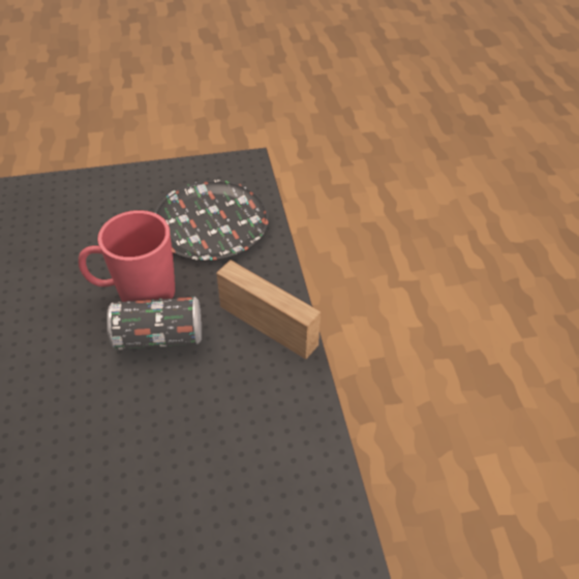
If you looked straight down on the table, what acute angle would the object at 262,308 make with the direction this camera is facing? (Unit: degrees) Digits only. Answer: 54
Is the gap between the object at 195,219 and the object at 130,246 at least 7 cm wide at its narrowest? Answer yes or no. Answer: No
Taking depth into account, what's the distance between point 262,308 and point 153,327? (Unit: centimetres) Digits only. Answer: 15
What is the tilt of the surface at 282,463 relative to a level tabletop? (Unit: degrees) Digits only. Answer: 0
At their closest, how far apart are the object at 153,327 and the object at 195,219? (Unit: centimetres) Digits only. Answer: 11
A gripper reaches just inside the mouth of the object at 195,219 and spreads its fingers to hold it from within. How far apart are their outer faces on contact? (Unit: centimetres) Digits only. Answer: 19
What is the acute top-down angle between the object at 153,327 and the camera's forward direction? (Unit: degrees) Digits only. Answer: 84
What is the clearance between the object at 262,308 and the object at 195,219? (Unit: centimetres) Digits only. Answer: 7
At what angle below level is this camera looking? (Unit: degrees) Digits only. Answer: 49
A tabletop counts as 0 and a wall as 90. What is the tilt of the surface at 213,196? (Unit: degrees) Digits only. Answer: 2
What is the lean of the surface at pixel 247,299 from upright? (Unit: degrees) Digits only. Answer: 0
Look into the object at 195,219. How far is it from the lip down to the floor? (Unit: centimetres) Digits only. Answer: 1
